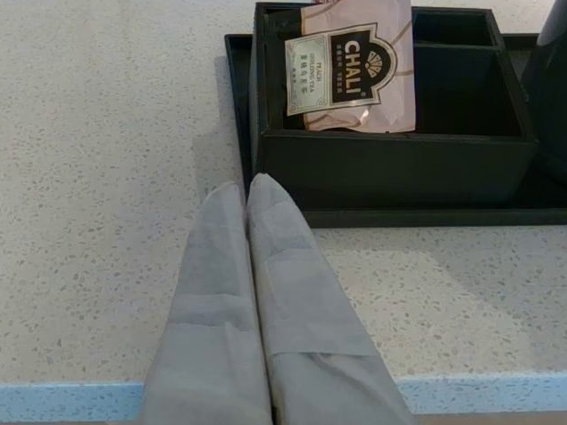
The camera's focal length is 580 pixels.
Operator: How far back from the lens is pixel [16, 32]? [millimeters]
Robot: Approximately 540mm.
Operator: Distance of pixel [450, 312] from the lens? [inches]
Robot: Approximately 13.7in.
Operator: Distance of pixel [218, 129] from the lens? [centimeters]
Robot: Approximately 45.4cm.
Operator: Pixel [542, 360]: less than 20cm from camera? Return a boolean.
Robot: False
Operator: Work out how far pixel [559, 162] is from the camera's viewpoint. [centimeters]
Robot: Approximately 43.3cm.
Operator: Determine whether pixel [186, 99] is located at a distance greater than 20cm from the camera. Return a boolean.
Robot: True
